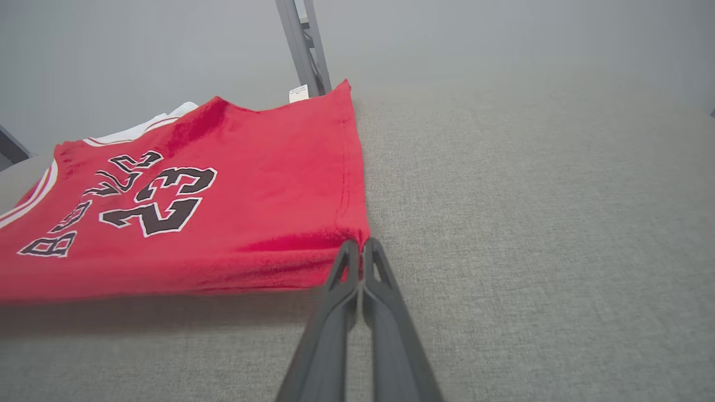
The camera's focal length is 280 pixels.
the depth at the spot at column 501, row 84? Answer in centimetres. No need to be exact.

33 centimetres.

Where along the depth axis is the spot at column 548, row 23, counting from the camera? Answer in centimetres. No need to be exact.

53 centimetres.

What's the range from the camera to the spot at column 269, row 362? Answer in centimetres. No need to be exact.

14 centimetres.

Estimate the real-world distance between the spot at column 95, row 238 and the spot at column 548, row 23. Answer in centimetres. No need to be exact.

76 centimetres.

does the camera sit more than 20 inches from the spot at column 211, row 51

Yes.

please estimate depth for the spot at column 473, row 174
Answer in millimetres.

212 millimetres.

